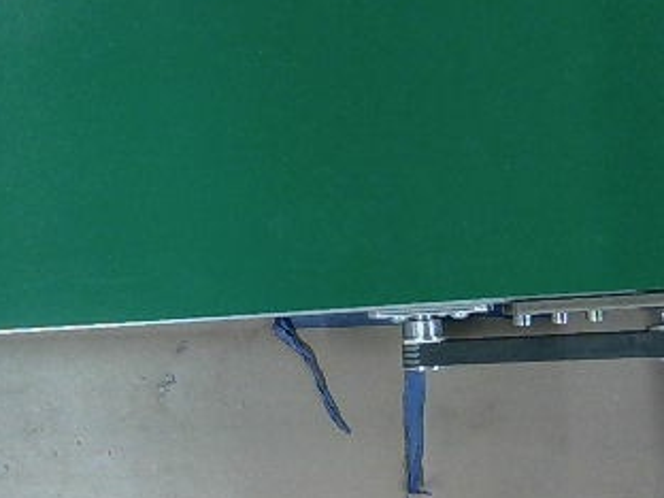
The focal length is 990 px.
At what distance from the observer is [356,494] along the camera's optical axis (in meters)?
0.462

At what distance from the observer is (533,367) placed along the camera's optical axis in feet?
1.526

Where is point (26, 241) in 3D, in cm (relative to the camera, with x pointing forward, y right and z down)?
(39.7, -12.4, -0.3)

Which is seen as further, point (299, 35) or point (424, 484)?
point (424, 484)

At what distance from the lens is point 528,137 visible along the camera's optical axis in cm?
39.9

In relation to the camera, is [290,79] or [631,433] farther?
[631,433]

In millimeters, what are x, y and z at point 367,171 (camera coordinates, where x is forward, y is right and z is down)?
(398, 14, -30)

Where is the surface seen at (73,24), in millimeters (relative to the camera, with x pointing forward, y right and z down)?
(403, -104, -90)

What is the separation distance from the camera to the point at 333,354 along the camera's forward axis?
46.6 cm

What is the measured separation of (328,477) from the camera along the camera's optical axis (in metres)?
0.463

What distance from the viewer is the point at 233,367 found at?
466 millimetres

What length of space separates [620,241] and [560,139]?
46 millimetres

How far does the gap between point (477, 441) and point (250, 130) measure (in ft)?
0.597

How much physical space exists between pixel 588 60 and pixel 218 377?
0.214m

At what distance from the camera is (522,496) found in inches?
18.17

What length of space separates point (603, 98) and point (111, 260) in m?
0.204

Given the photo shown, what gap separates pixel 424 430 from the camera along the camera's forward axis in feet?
1.521

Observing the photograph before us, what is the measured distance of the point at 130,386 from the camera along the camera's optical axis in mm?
466

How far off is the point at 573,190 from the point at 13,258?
22.5 cm

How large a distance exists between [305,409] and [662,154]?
0.191 metres

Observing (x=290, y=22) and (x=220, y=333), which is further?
(x=220, y=333)
